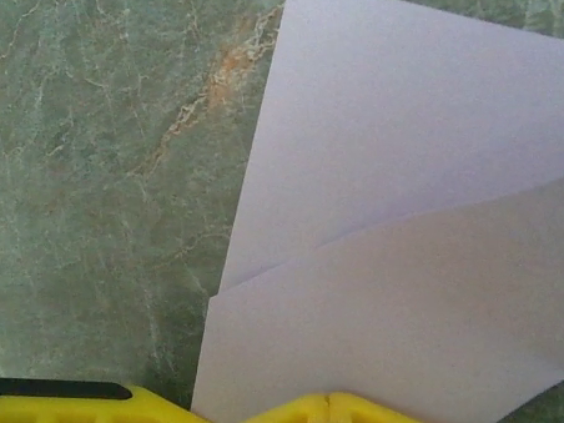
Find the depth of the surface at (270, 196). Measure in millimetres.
Estimated at 102 millimetres.
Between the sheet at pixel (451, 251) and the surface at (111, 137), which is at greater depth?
My answer is the surface at (111, 137).
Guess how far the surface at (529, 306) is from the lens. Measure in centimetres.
About 6.9 centimetres from the camera.
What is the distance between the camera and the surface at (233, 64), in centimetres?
Approximately 10.8 centimetres.
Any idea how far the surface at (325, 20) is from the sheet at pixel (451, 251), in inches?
1.9 inches
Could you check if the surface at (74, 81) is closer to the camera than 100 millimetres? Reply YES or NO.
NO
